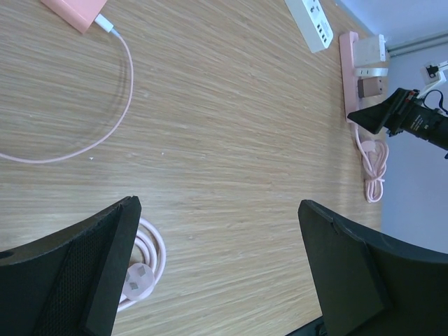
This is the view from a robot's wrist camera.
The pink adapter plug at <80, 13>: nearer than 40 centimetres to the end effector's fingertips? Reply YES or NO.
YES.
